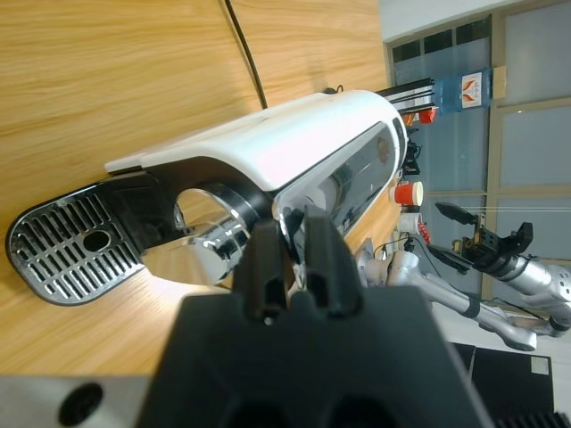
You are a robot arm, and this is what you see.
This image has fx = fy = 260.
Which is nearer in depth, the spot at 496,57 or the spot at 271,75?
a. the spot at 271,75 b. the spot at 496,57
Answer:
a
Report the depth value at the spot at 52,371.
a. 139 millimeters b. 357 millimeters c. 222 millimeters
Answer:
c
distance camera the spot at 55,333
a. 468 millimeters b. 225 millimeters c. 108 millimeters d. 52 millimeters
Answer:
b
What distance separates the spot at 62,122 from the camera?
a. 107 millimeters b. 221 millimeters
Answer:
b
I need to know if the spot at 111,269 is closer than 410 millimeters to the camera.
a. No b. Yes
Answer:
b
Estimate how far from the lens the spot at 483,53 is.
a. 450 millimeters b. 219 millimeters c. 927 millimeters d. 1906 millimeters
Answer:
d
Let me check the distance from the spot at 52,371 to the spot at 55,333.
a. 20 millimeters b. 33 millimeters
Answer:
b
